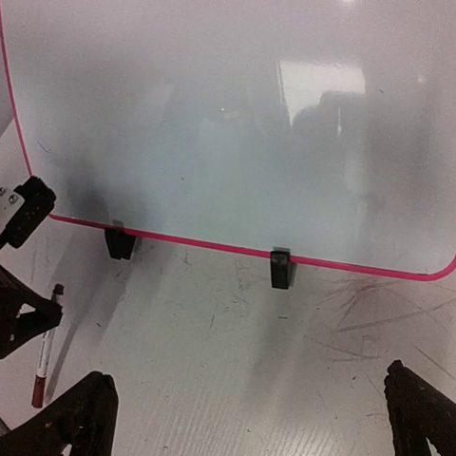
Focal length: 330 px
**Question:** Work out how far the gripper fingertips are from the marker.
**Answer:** ~26 cm

